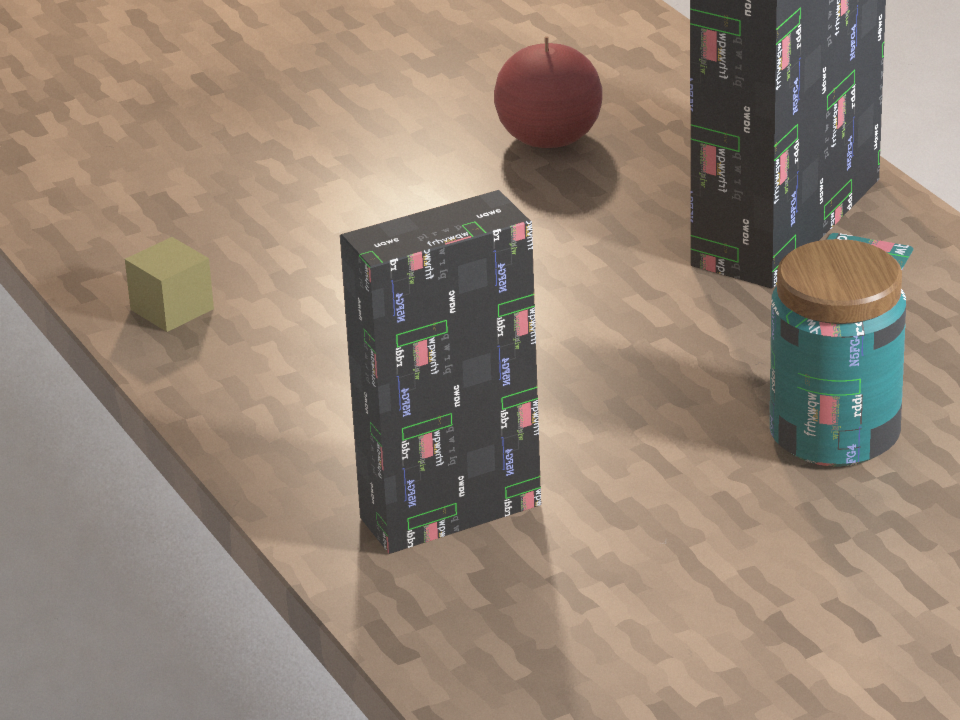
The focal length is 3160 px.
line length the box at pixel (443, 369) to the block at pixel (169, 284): 0.3m
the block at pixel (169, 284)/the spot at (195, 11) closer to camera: The block at pixel (169, 284)
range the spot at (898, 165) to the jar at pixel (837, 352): 1.7m
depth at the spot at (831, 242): 1.8m
